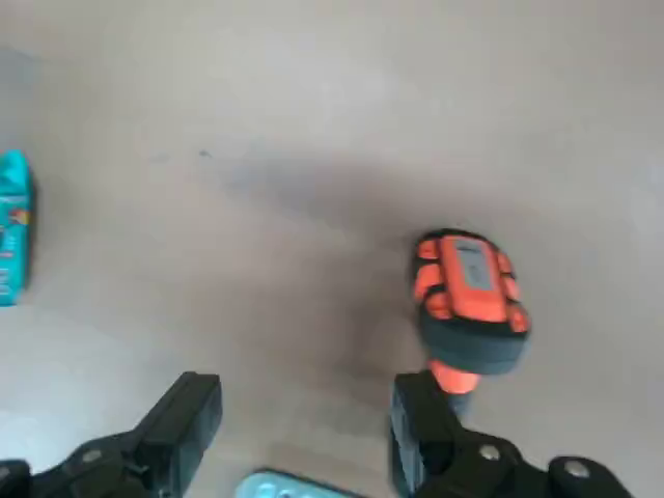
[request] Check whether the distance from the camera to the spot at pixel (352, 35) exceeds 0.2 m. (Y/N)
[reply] Y.
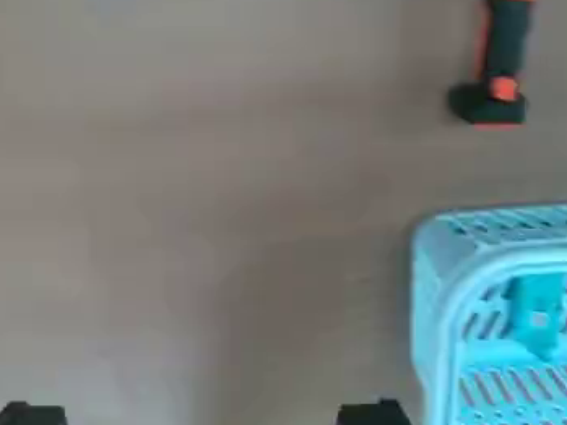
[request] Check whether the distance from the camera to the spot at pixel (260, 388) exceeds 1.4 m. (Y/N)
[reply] N.
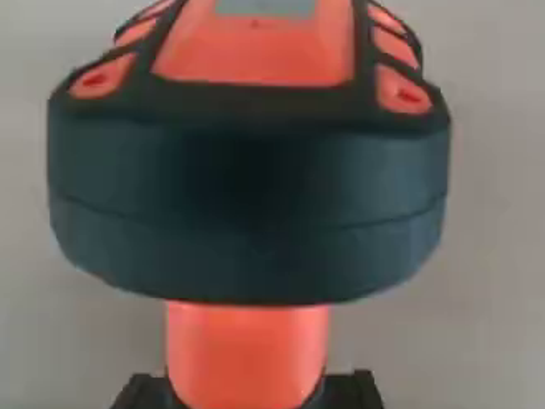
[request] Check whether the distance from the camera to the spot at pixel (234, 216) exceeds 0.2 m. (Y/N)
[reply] N.
